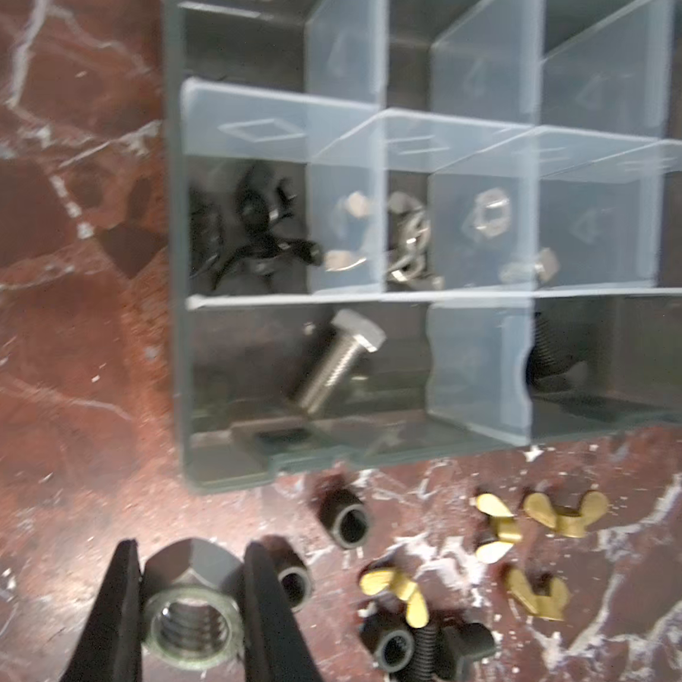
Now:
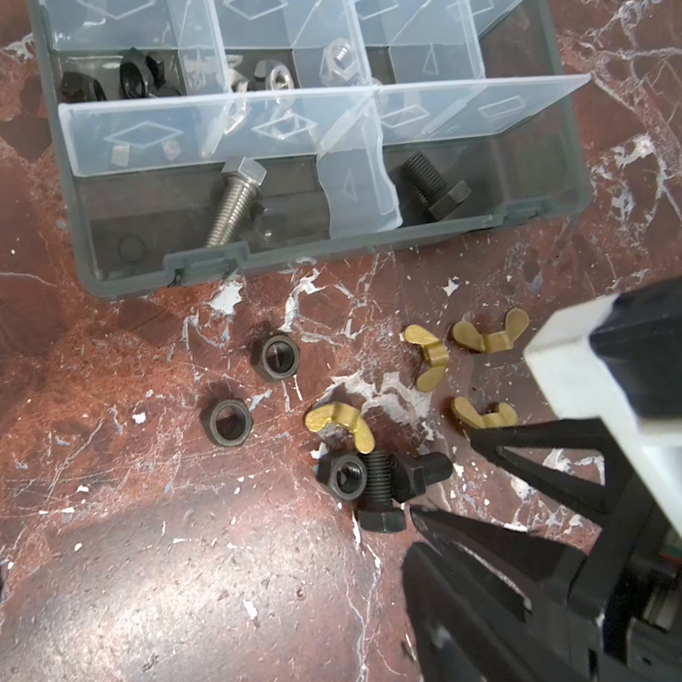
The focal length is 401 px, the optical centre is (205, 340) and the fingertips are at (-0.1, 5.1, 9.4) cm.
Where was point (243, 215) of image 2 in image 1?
[343, 374]
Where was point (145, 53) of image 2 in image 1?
[275, 181]
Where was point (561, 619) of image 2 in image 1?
out of view
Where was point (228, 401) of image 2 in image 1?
[293, 568]
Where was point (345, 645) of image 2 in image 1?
out of view
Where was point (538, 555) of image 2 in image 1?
out of view
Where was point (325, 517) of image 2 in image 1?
[360, 674]
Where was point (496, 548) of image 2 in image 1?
out of view
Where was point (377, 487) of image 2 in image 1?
[422, 665]
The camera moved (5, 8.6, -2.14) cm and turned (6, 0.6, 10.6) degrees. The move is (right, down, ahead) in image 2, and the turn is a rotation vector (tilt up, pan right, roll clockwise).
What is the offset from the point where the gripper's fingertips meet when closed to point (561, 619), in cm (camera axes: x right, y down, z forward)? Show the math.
Same point in image 1: out of view, so can't triangulate
Depth by eye ~ 14.0 cm
Right of the camera ~ 12.5 cm
Down from the camera ~ 9.2 cm
From the fingertips = (right, down, depth) - fingertips = (12.5, 9.2, 14.0) - (-0.1, 5.1, 9.4) = (12.6, 4.1, 4.6) cm
If I closed now, would that point be between the fingertips? no
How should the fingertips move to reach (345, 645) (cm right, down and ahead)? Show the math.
Same point in image 1: out of view, so can't triangulate
Depth by eye ~ 22.7 cm
Right of the camera ~ 8.0 cm
Down from the camera ~ 16.2 cm
From the fingertips = (right, down, depth) - fingertips = (8.0, 16.2, 22.7) - (-0.1, 5.1, 9.4) = (8.1, 11.1, 13.3) cm
If I closed now, would that point be between the fingertips? no
